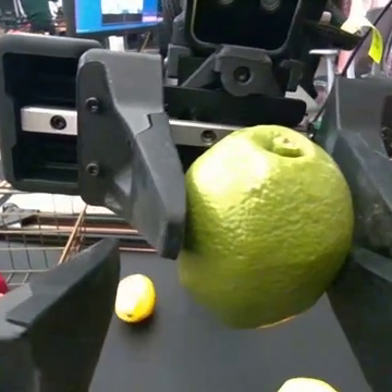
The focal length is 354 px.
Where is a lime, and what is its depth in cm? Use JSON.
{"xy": [268, 230], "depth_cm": 7.9}
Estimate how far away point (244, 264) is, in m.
0.080
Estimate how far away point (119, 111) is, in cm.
10.6
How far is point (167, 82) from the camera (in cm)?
15.3
